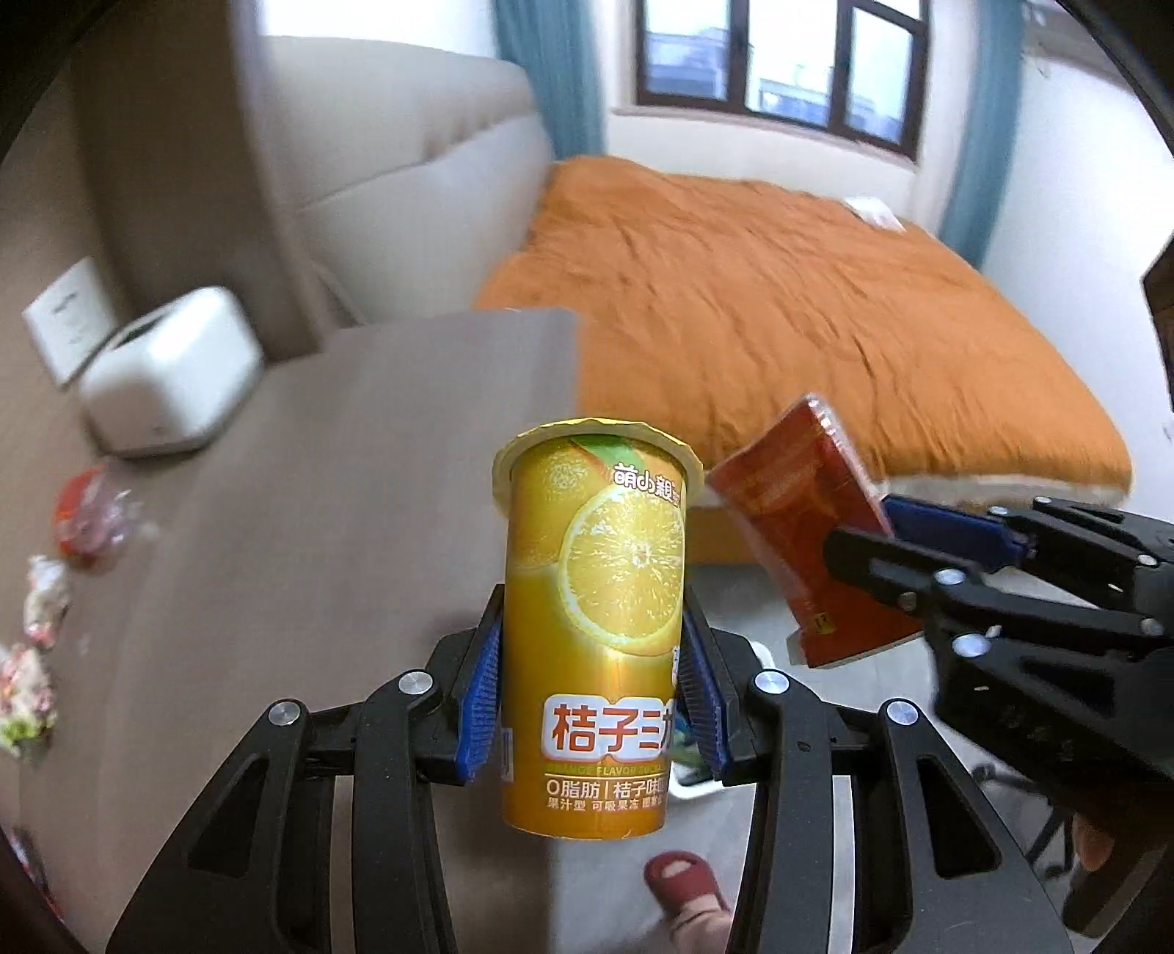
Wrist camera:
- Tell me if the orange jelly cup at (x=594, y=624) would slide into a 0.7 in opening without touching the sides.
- Nope.
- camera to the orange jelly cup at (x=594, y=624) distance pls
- 84 mm.
